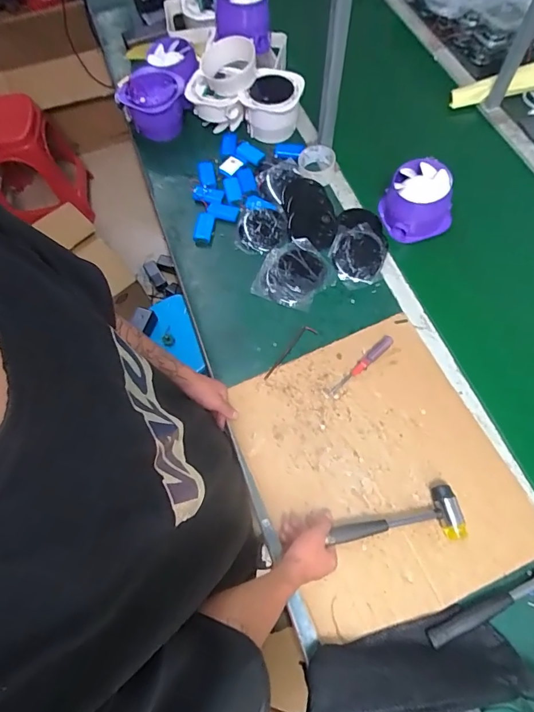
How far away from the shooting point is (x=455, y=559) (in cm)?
65.1

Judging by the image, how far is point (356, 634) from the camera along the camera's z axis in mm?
606

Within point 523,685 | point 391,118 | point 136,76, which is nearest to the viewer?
point 523,685

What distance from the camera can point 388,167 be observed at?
124.8 centimetres

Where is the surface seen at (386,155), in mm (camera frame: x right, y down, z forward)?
(358, -599, 1244)

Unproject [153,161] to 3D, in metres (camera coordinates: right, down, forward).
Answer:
(-0.282, -0.483, 1.035)

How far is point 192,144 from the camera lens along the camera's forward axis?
103.5 centimetres

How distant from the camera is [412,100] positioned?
121.0 cm

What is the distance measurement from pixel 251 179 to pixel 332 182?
18.9 centimetres

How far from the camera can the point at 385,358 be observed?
77.2cm

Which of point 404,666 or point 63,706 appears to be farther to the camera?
point 404,666

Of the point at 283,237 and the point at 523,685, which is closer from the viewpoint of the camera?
the point at 523,685

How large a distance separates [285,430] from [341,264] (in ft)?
1.214

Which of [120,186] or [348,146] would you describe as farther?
[120,186]

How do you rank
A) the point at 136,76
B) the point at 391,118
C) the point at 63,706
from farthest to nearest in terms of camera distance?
1. the point at 391,118
2. the point at 136,76
3. the point at 63,706

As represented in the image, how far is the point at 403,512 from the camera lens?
0.674 meters

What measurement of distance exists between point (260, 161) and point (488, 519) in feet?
2.855

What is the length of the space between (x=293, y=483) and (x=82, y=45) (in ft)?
6.817

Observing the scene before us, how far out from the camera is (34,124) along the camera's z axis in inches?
66.63

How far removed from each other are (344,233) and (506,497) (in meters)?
0.577

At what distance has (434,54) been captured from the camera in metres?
1.165

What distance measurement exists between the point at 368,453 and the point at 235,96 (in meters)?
0.846

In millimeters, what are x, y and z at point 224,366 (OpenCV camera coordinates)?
(-80, 20, 783)
